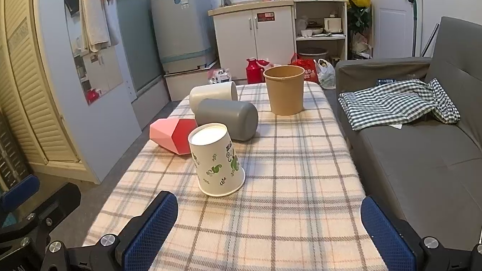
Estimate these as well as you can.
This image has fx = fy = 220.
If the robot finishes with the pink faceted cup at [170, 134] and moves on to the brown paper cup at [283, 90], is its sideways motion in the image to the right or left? right
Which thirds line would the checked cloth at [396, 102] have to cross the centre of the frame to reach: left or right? left
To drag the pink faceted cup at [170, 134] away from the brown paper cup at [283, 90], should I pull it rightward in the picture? no
